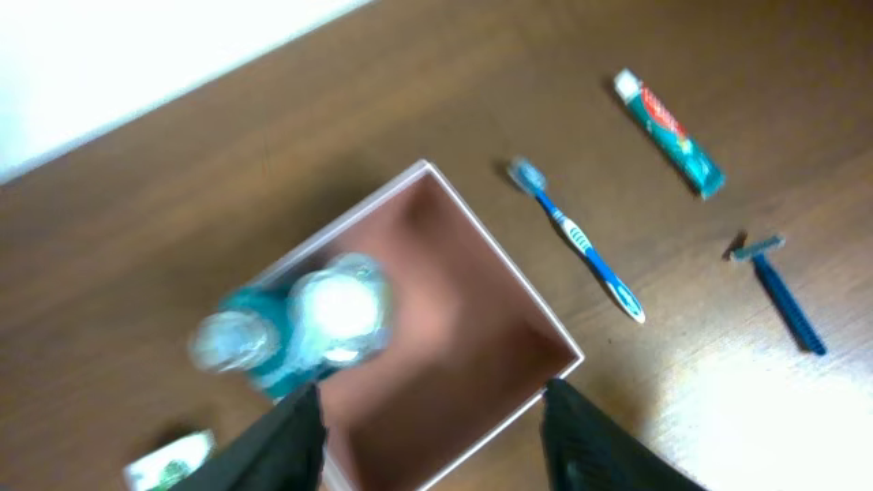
distance, fingertips to the blue toothbrush at (525,175)	355 mm
distance, fingertips to the toothpaste tube at (652,116)	436 mm
